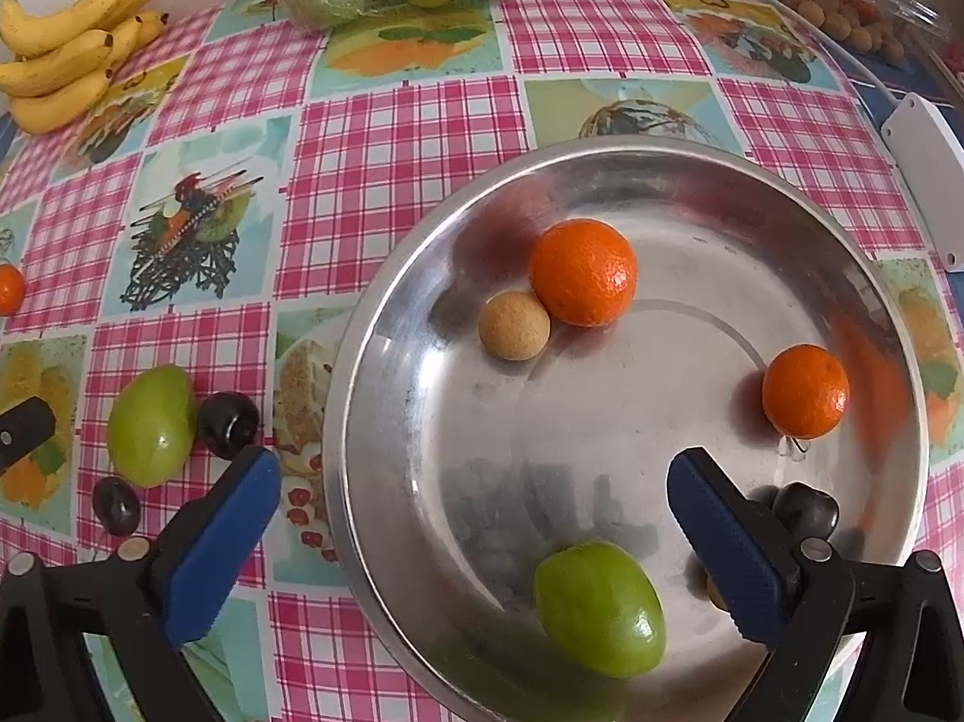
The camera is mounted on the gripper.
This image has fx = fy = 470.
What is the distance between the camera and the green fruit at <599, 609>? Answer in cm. approximately 11.4 cm
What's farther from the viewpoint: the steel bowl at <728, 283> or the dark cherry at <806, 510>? the steel bowl
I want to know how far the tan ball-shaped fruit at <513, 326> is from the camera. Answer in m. approximately 0.162 m
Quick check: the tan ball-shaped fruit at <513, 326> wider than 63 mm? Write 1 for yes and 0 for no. 0
